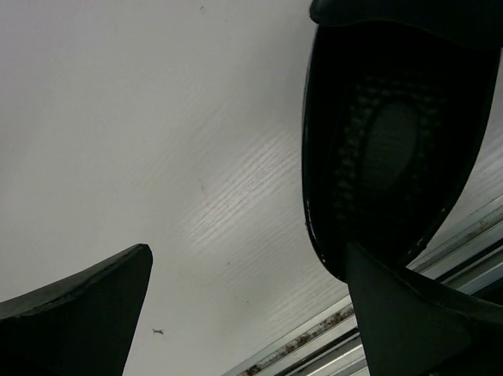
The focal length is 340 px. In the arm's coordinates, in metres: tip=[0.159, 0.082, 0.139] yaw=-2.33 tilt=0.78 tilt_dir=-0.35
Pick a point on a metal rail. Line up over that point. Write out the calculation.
Metal rail: pixel (326, 360)
Spot straight below the gripper: (310, 207)
Error right in the image ≈ 0.014 m
Error up in the image ≈ -0.129 m
Image right, in the arm's axes = (cos(yaw), sin(yaw)) = (cos(-2.33), sin(-2.33)) = (-0.688, -0.725)
Image up, in the arm's axes = (-sin(yaw), cos(yaw)) = (0.725, -0.688)
Move = error right · image right + error up · image up = 0.014 · (-0.688, -0.725) + (-0.129) · (0.725, -0.688) = (-0.103, 0.079) m
Goal = tip + move = (0.159, 0.082) + (-0.103, 0.079) = (0.056, 0.161) m
Distance to move = √((-0.103)² + 0.079²) = 0.130 m
Lined up already (within 0.02 m)? 0.130 ≥ 0.02, so no
